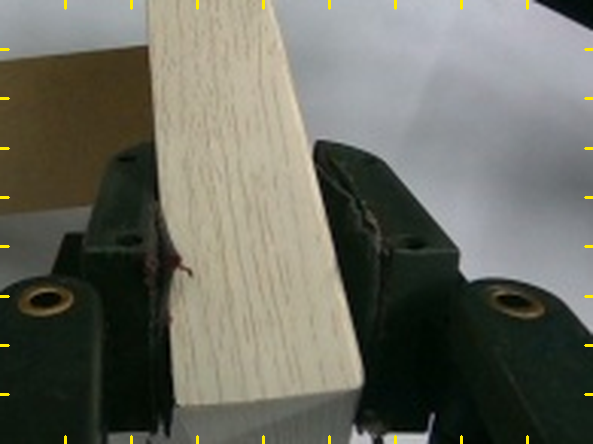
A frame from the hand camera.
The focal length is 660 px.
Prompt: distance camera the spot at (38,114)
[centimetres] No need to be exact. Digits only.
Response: 22

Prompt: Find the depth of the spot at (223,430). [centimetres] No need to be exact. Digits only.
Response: 8

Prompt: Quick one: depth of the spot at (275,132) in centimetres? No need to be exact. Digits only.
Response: 9

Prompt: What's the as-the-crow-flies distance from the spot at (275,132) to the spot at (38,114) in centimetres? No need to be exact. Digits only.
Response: 16

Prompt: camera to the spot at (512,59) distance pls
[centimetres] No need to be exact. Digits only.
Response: 47

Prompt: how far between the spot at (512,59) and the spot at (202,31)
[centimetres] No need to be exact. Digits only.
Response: 41

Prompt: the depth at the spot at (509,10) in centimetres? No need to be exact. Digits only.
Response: 50

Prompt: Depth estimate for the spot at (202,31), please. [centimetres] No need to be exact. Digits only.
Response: 10

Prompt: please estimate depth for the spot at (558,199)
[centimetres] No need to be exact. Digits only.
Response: 40

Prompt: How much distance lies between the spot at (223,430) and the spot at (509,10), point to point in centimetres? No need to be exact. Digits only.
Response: 49

